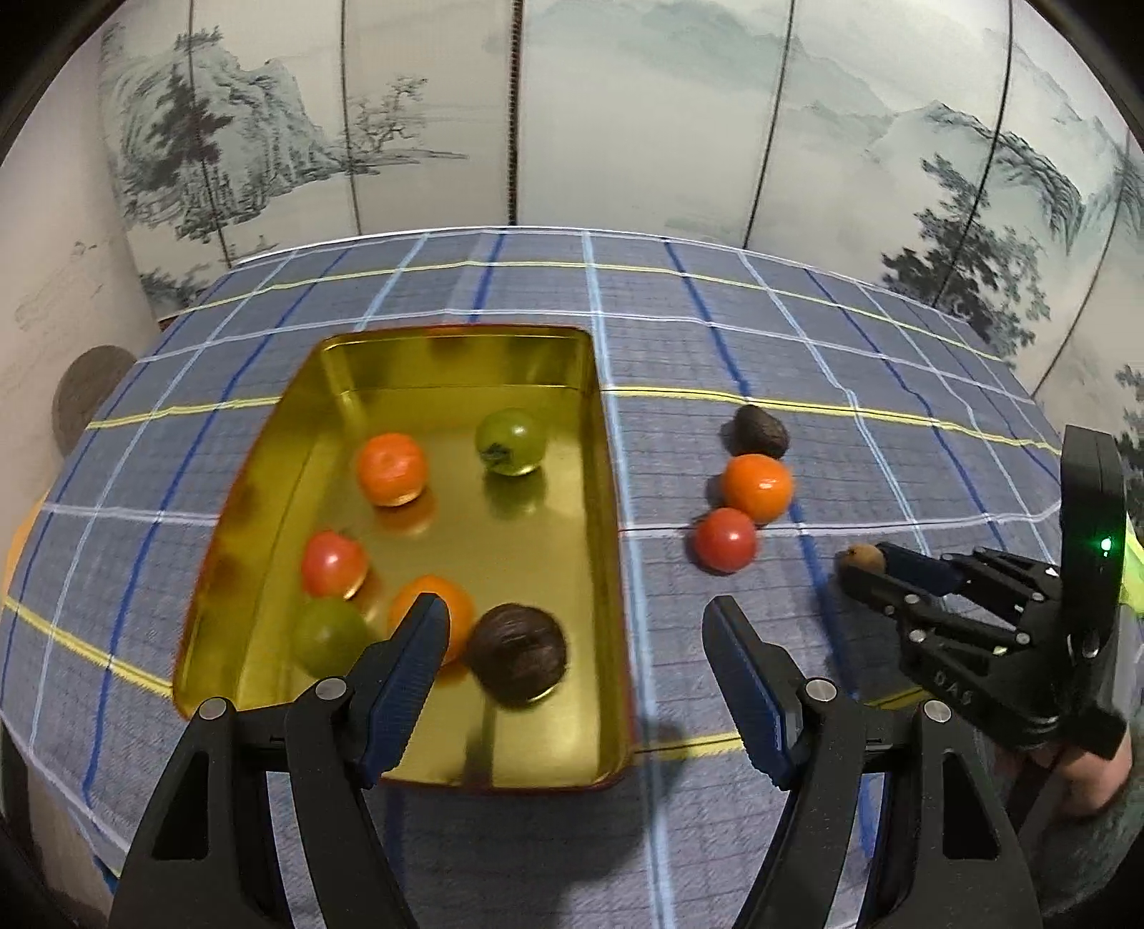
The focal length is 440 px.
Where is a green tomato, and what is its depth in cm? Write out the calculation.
Location: (510, 436)
Opposite edges: (476, 442), (546, 442)
Size in pixels = 546 - 476 = 70 px
True size: about 3.6 cm
Depth = focal length * true size / size in pixels = 440 * 3.6 / 70 = 22.6 cm
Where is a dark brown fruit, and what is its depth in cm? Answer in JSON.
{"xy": [518, 653], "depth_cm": 15.2}
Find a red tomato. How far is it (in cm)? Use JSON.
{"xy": [724, 543], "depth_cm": 19.3}
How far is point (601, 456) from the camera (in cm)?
20.6
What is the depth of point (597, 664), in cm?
17.8
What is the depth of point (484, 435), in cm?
21.8
